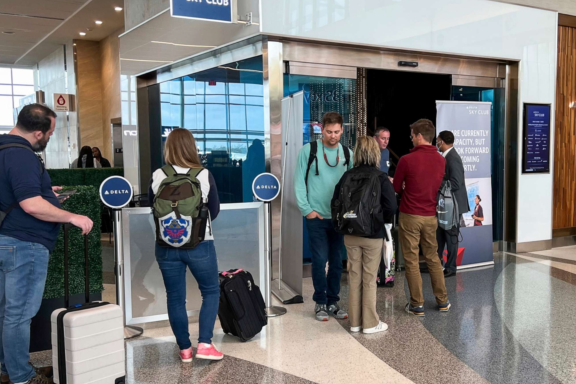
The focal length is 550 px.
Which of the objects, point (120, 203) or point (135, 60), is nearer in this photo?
point (120, 203)

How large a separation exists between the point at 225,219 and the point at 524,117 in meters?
4.75

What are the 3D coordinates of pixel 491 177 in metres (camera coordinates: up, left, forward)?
(0.19, -2.73, 7.34)

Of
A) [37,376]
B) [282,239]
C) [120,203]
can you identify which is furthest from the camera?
[282,239]

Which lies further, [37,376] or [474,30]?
[474,30]

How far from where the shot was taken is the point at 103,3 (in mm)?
10030

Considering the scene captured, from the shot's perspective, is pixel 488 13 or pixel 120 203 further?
pixel 488 13

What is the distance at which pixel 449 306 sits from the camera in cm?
488

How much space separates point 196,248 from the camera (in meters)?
3.45

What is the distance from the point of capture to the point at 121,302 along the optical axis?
422 cm

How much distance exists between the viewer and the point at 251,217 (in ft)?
15.5

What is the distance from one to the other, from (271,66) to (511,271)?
142 inches

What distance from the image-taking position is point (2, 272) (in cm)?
298

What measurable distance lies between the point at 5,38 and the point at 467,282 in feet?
41.6

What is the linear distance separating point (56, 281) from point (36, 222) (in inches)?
47.2

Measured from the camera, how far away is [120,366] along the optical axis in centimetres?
315

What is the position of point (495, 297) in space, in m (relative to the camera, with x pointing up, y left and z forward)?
(-1.01, -1.97, 5.18)

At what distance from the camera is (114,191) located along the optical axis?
3.83 m

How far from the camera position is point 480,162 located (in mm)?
6672

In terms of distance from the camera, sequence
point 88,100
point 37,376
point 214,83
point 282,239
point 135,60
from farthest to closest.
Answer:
point 88,100
point 135,60
point 214,83
point 282,239
point 37,376

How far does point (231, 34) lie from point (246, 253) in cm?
243

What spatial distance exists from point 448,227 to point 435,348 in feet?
6.97

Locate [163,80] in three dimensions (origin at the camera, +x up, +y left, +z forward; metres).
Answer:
(1.49, 1.66, 7.29)
